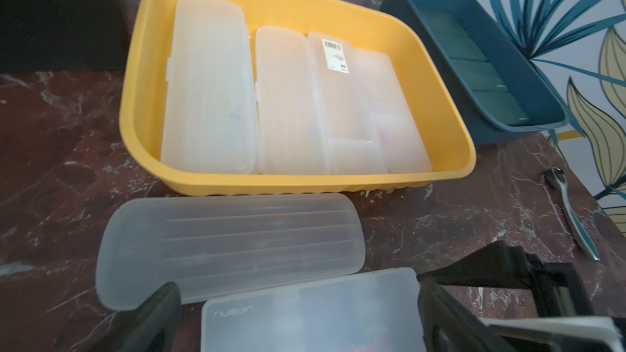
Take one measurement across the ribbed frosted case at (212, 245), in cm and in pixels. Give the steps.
Actual size ≈ 21.9 cm
Edges: (97, 258), (361, 229)
Apparent size = √((361 − 97)² + (258 − 229)²) = 266 px
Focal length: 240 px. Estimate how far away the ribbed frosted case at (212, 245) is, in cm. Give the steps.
Depth = focal length × actual size ÷ apparent size = 240 × 21.9 ÷ 266 = 19.8 cm
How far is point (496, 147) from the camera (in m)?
0.43
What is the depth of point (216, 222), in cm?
20.9
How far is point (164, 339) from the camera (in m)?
0.08
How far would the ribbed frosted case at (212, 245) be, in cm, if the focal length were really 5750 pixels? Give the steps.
Depth = focal length × actual size ÷ apparent size = 5750 × 21.9 ÷ 266 = 473.4 cm
